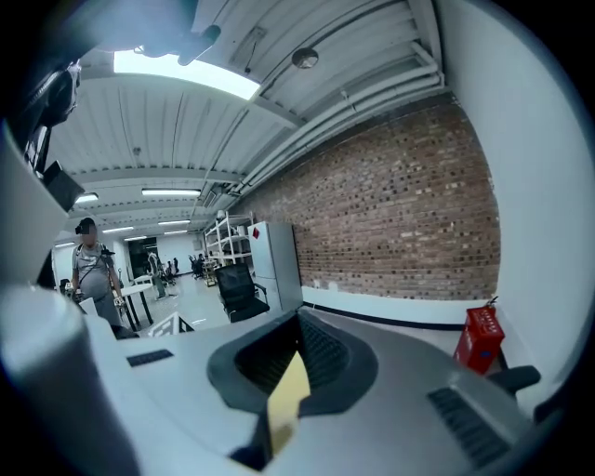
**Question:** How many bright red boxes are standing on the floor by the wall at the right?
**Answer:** one

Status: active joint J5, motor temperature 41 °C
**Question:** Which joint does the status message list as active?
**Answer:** J5

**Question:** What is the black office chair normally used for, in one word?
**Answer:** sitting

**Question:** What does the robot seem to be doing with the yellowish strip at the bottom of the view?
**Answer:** possibly holding or moving it

**Question:** By what amount is the surface at 357,308 deeper than the brick wall at 409,215, in centimeters? Leave out the unit.
**Answer:** 49

**Question:** At what distance from the camera does the white cabinet at 276,263 appear, in centimeters? Leave out the unit.
**Answer:** 194

**Question:** Okay, the spot at 239,291 versus the surface at 283,263: which one's closer to the camera?
**Answer:** spot at 239,291

